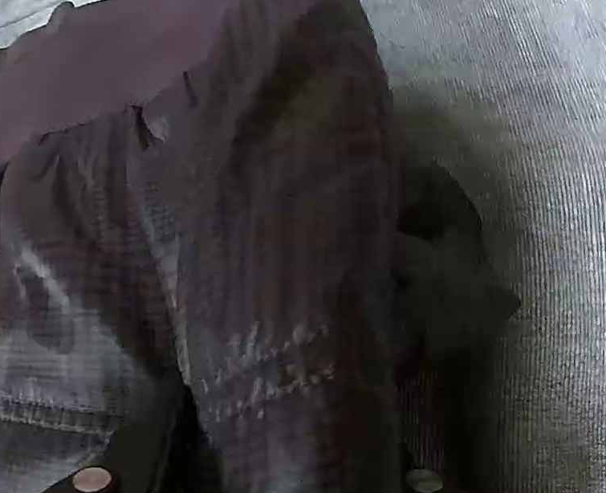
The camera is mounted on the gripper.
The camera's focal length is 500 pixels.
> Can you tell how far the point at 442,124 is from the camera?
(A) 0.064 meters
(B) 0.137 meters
B
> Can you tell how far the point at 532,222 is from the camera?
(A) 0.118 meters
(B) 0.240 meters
A
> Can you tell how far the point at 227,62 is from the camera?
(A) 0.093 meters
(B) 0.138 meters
B
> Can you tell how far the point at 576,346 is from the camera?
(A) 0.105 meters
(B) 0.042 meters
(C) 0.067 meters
A
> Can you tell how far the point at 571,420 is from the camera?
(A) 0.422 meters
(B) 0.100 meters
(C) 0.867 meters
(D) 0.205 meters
B
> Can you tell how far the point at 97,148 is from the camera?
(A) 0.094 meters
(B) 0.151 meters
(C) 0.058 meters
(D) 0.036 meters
B
